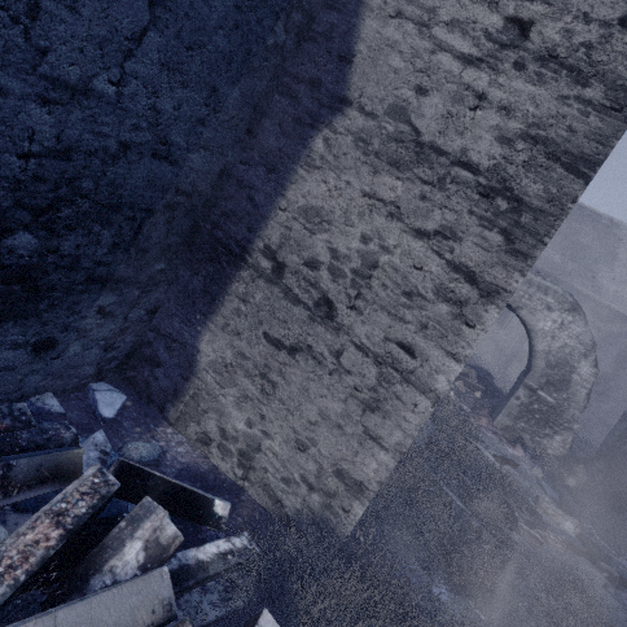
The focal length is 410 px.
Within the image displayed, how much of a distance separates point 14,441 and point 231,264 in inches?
77.4

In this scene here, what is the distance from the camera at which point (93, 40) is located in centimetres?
193

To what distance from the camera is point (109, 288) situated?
314 cm

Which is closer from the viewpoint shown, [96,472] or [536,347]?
[96,472]

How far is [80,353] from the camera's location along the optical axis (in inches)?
130

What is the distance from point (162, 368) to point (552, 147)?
3.70 metres

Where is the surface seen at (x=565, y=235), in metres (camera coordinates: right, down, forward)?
(17.27, -5.52, 28.64)

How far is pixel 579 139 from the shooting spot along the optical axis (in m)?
2.86

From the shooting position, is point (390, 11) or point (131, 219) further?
point (390, 11)

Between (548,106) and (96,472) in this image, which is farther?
(548,106)

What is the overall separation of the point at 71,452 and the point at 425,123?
335 centimetres

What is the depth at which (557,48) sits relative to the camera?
2.85 m

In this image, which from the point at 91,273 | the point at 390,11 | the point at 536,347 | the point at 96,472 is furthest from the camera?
the point at 536,347

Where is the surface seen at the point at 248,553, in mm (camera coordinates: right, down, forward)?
(-416, 1490, 2751)

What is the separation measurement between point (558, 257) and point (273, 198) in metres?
29.4

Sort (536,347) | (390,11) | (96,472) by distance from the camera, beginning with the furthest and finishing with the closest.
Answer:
1. (536,347)
2. (390,11)
3. (96,472)

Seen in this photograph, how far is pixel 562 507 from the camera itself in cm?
802

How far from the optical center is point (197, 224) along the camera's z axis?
3.62 meters

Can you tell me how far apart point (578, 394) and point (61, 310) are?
11.3 metres

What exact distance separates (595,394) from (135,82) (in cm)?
2335

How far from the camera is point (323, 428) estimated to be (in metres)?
3.52

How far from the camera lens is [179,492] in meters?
2.92

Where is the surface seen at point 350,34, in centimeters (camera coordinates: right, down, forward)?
(31, -232, 324)
